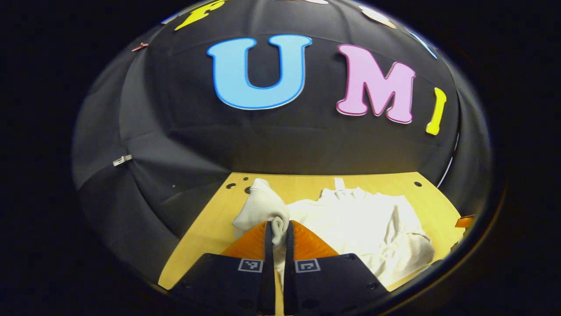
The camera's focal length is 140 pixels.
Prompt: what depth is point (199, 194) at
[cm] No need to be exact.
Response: About 60 centimetres from the camera.

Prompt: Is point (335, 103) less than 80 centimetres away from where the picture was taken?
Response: Yes.

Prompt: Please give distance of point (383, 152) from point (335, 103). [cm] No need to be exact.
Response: Close to 33 centimetres.

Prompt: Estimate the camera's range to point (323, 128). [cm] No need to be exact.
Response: Its depth is about 46 centimetres.

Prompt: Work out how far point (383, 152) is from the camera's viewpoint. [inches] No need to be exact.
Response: Around 19 inches.

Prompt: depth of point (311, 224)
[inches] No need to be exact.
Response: 14 inches from the camera.

